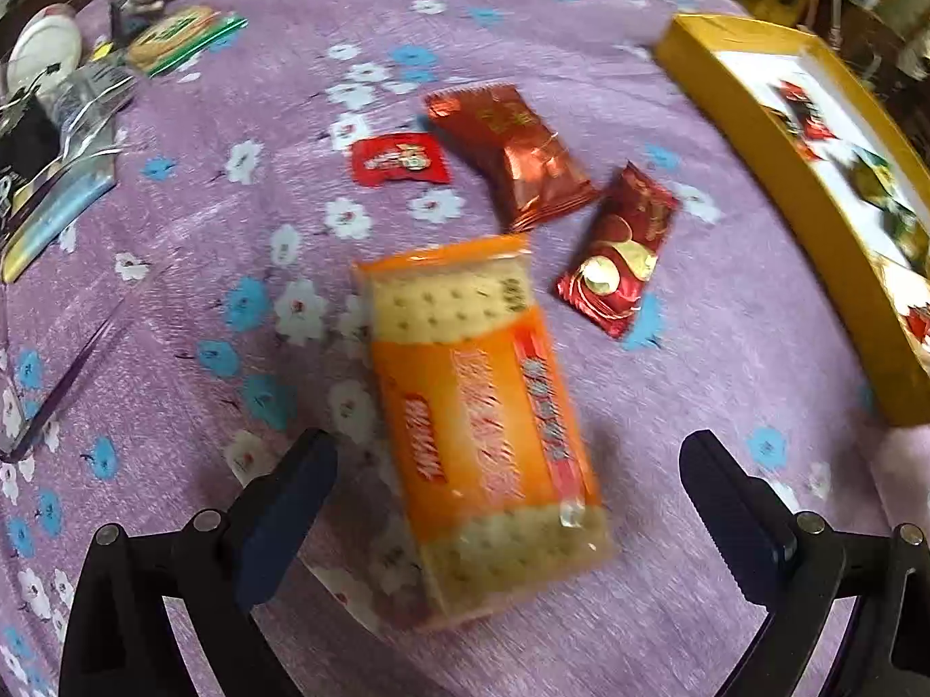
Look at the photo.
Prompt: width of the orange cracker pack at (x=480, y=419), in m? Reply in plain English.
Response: Edge to edge, the orange cracker pack at (x=480, y=419) spans 0.057 meters.

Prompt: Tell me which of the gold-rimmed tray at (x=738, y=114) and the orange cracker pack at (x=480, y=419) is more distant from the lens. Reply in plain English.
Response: Of the gold-rimmed tray at (x=738, y=114) and the orange cracker pack at (x=480, y=419), the more distant from the viewpoint is the gold-rimmed tray.

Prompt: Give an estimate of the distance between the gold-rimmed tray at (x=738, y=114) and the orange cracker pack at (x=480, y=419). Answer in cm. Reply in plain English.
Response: Going straight from the gold-rimmed tray at (x=738, y=114) to the orange cracker pack at (x=480, y=419) covers 23.1 centimeters.

